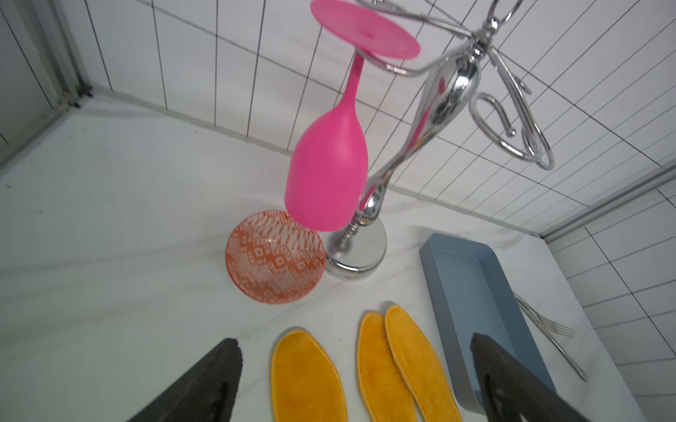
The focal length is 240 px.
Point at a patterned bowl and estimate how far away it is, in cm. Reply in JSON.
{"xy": [274, 256], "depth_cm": 32.2}
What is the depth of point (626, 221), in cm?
64.5
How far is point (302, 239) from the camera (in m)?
0.335
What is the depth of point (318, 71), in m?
0.383
